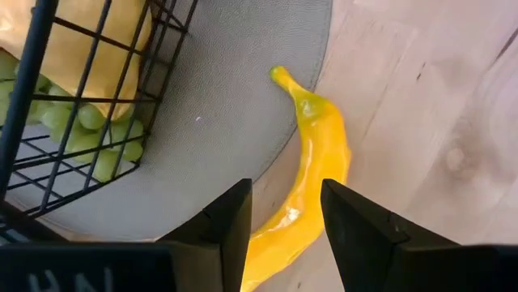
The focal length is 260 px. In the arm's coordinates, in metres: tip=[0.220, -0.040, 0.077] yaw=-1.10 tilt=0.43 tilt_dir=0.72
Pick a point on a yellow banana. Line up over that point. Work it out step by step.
Yellow banana: pixel (312, 154)
Spot straight below the gripper: (288, 182)
Error right in the picture ≈ 0.015 m
Error up in the picture ≈ 0.019 m
Picture right, in the arm's axes = (cos(yaw), sin(yaw)) = (cos(-1.10), sin(-1.10)) = (0.454, -0.891)
Picture up, in the arm's axes = (-sin(yaw), cos(yaw)) = (0.891, 0.454)
Move = error right · picture right + error up · picture up = 0.015 · (0.454, -0.891) + 0.019 · (0.891, 0.454) = (0.024, -0.005) m
New position = tip + move = (0.220, -0.040) + (0.024, -0.005) = (0.244, -0.045) m
Length of the move = √(0.024² + (-0.005)²) = 0.025 m
Lined up already (within 0.02 m)? 0.025 ≥ 0.02, so no
